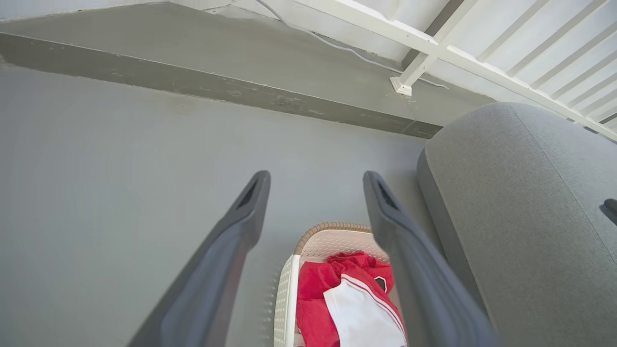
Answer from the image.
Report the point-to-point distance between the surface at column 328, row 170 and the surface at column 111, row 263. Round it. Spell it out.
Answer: forty-five centimetres
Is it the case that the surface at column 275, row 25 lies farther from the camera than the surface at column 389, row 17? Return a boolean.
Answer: true
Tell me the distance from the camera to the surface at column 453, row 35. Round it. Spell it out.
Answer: sixty-five centimetres
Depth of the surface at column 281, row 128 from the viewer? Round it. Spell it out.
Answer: sixty-one centimetres
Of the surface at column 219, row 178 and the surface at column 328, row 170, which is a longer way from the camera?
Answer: the surface at column 328, row 170
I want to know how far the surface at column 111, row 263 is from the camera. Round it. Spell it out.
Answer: thirty-four centimetres
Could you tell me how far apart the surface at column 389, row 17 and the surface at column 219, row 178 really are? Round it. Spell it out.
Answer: fifty-eight centimetres
